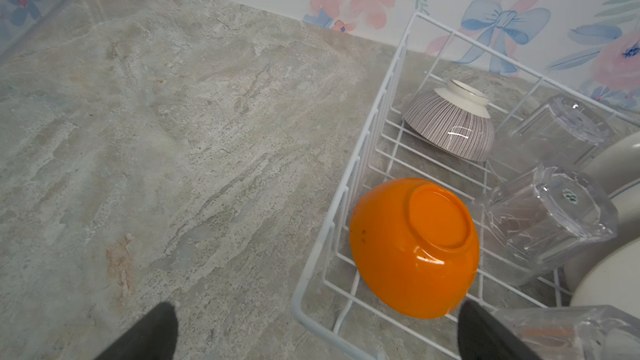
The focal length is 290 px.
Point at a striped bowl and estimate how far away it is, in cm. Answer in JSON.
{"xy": [446, 114], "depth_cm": 33.2}
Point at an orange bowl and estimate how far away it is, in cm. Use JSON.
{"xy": [415, 242], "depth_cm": 22.1}
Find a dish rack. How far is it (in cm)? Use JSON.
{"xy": [406, 347], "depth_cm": 24.8}
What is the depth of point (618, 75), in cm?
55.7
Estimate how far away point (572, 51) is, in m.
0.53
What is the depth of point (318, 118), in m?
0.37
